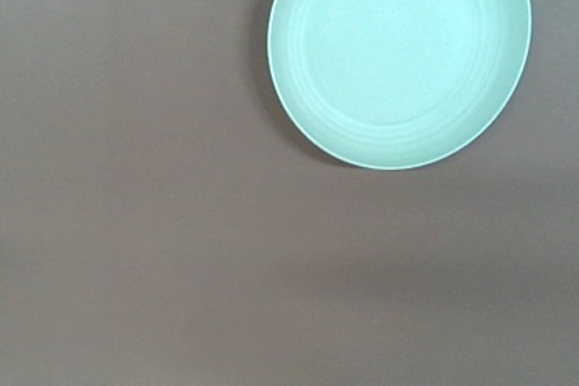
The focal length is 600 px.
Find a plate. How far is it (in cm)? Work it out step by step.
Position in the image: (400, 16)
Endpoints: (269, 32), (530, 32)
Size in the image = 530 − 269 = 261 px
Physical size ≈ 22.3 cm
Distance from the camera = focal length × physical size / size in the image = 600 × 22.3 / 261 = 51.3 cm
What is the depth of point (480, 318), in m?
0.606
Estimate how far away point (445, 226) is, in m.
0.579
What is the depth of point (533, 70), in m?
0.537
